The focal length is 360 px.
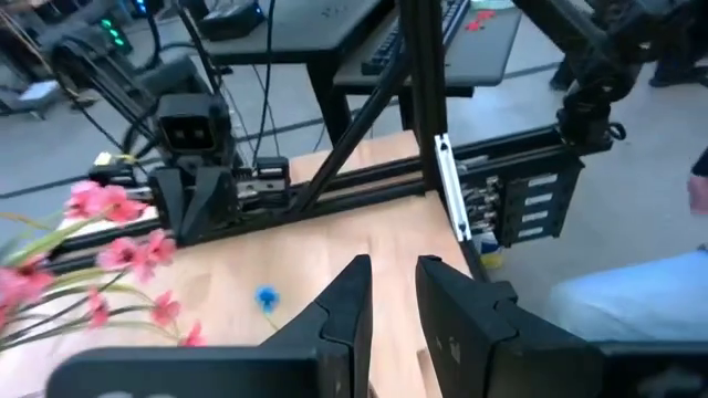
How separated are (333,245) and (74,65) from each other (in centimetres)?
40.5

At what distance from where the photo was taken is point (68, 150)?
114.38 inches

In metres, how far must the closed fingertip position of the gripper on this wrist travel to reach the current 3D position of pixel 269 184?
0.281

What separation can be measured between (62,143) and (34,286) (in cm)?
366.3

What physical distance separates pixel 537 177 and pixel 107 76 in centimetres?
61.8

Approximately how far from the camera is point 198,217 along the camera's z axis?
0.303 metres

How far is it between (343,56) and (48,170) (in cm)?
307.4

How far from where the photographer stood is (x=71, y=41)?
436mm

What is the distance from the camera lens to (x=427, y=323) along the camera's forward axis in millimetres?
92

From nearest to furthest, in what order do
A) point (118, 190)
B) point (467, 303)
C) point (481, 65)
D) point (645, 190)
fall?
point (467, 303), point (118, 190), point (481, 65), point (645, 190)

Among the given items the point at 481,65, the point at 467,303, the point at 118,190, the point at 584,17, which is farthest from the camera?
the point at 481,65

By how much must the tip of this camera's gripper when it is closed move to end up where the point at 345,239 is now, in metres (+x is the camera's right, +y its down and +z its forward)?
(-0.027, 0.037, 0.440)

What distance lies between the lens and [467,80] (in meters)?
0.655

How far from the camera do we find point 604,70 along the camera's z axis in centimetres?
46.0

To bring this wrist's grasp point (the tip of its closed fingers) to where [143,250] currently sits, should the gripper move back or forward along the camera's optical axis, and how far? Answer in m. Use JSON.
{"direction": "forward", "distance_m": 0.197}

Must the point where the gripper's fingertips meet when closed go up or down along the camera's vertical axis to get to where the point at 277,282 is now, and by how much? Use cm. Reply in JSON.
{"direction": "down", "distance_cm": 9.7}

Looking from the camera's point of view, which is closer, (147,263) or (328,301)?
(328,301)

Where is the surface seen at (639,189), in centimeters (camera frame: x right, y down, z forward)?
(117.7, -5.5, 147.3)

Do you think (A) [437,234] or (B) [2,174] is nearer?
(A) [437,234]

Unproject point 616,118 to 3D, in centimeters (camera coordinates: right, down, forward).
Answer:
(131.6, -42.5, 179.5)

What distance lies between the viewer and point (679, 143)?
5.231 ft

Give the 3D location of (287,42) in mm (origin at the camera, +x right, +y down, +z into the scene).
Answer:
(-157, -361, 803)

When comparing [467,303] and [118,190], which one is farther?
[118,190]

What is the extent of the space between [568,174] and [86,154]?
10.982 feet

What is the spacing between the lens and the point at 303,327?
64mm

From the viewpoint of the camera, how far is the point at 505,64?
2.204 ft

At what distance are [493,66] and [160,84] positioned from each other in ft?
1.839
